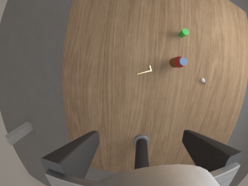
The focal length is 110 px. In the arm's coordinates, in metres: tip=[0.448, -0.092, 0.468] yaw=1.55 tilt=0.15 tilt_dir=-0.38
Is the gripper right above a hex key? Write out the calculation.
Hex key: pixel (146, 71)
Going straight down, the gripper lands at: (140, 85)
Gap right in the picture ≈ 0.024 m
Gap up in the picture ≈ 0.065 m
Picture right, in the arm's axes = (cos(yaw), sin(yaw)) = (cos(1.55), sin(1.55)) = (0.021, 1.000)
Picture up, in the arm's axes = (-sin(yaw), cos(yaw)) = (-1.000, 0.021)
Move = gap right × picture right + gap up × picture up = 0.024 × (0.021, 1.000) + 0.065 × (-1.000, 0.021) = (-0.064, 0.025) m
New position = tip + move = (0.448, -0.092) + (-0.064, 0.025) = (0.384, -0.067) m
Distance to move = √((-0.064)² + 0.025²) = 0.069 m
Lined up (within 0.02 m)? 0.069 ≥ 0.02, so no
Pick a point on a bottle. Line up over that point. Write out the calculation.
Bottle: pixel (178, 62)
Going straight down, the gripper lands at: (140, 85)
Gap right in the picture ≈ 0.141 m
Gap up in the picture ≈ 0.109 m
Picture right, in the arm's axes = (cos(yaw), sin(yaw)) = (cos(1.55), sin(1.55)) = (0.021, 1.000)
Picture up, in the arm's axes = (-sin(yaw), cos(yaw)) = (-1.000, 0.021)
Move = gap right × picture right + gap up × picture up = 0.141 × (0.021, 1.000) + 0.109 × (-1.000, 0.021) = (-0.106, 0.143) m
New position = tip + move = (0.448, -0.092) + (-0.106, 0.143) = (0.342, 0.051) m
Distance to move = √((-0.106)² + 0.143²) = 0.178 m
Lined up before the move (within 0.02 m)? 0.178 ≥ 0.02, so no
